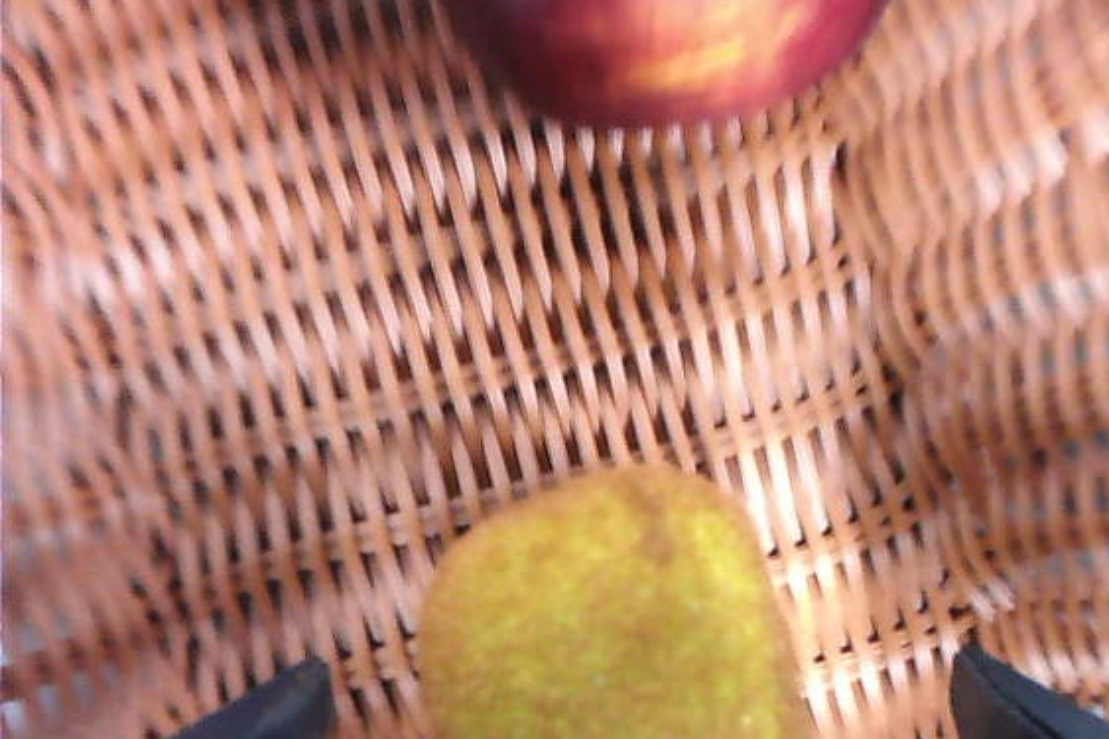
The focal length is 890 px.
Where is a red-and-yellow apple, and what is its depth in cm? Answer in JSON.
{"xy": [662, 38], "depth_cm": 11.8}
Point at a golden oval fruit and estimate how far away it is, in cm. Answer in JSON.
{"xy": [621, 708], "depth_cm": 11.1}
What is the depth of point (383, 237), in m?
0.158
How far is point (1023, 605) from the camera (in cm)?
15.2
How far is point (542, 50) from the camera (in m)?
0.124
